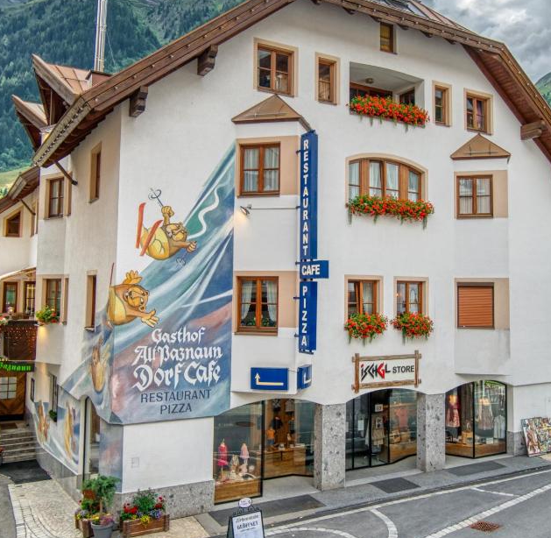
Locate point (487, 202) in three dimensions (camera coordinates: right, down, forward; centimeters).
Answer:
(755, -235, 2041)

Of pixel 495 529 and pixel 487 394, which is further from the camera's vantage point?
pixel 487 394

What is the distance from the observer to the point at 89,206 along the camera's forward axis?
1762 cm

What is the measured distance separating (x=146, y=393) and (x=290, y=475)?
6232mm

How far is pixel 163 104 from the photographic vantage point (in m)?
15.8

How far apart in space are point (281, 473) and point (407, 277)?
24.9 feet

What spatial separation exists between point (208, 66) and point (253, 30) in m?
2.29

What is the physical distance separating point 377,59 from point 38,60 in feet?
36.6

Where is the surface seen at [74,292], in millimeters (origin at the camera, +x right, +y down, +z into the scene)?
(-6433, 745, 18548)

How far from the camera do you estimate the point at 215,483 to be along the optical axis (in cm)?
1652

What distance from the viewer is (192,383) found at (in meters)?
15.7

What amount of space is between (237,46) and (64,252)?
9.15 m

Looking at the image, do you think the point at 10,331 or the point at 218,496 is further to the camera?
the point at 10,331

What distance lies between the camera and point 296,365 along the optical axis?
16431mm

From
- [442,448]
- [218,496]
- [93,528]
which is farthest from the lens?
[442,448]

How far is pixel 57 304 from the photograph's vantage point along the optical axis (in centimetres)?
2030

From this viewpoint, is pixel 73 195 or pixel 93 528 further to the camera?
pixel 73 195

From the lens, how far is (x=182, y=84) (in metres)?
16.1

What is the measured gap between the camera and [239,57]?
16936 mm

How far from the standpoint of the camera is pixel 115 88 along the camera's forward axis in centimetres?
1438

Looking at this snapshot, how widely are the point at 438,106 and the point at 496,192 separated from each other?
368 centimetres

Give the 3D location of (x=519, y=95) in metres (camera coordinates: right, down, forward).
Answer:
(8.98, -6.36, 21.05)

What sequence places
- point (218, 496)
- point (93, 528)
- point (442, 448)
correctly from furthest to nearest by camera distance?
point (442, 448)
point (218, 496)
point (93, 528)
